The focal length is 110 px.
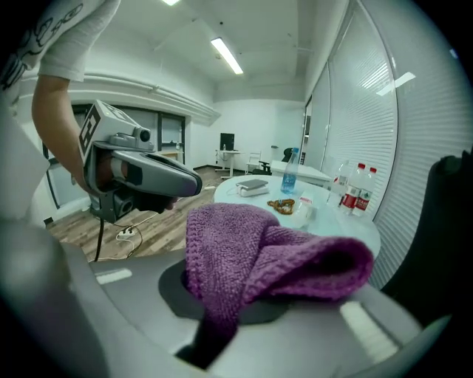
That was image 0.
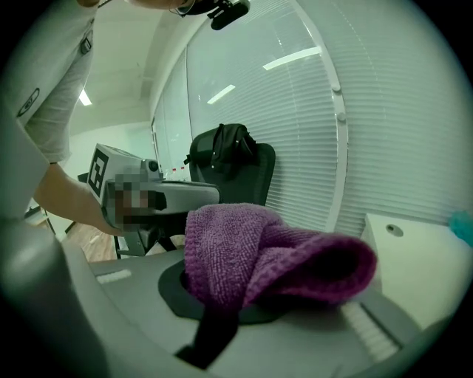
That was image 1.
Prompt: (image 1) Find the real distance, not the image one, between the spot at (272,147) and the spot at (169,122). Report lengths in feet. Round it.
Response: 6

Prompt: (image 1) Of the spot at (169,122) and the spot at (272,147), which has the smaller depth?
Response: spot at (272,147)

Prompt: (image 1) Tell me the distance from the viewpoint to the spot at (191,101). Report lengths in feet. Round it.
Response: 3

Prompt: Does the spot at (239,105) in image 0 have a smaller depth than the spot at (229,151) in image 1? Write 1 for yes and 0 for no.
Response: 0

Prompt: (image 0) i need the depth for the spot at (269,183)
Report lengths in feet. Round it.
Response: 2

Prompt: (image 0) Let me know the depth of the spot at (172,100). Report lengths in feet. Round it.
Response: 7

